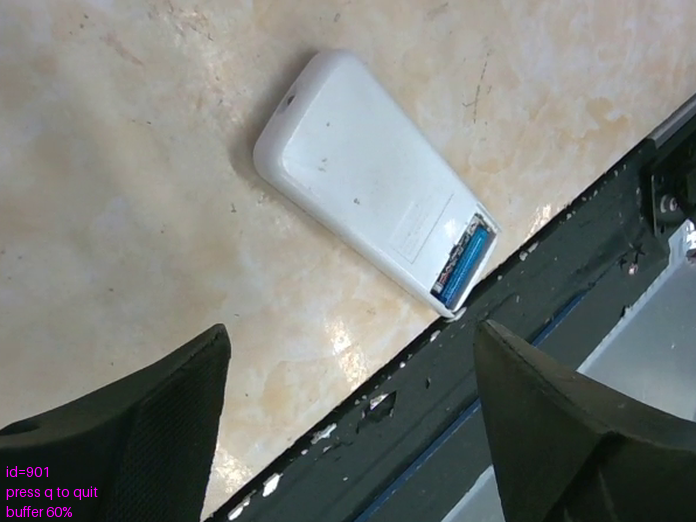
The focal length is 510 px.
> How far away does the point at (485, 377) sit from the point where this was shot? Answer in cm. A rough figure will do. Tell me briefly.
13 cm from the camera.
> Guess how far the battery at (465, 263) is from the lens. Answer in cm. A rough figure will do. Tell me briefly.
About 25 cm.
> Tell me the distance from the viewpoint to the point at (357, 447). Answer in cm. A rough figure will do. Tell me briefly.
About 25 cm.
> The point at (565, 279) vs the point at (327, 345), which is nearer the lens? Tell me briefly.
Pretty sure it's the point at (327, 345).
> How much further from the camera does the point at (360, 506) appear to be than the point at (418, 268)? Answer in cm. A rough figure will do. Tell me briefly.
Close to 4 cm.
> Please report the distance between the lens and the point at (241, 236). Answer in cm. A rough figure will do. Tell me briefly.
The depth is 19 cm.
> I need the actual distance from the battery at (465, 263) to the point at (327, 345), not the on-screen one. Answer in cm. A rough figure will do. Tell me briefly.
Estimated: 8 cm.
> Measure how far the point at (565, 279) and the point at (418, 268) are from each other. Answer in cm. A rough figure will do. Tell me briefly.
About 15 cm.
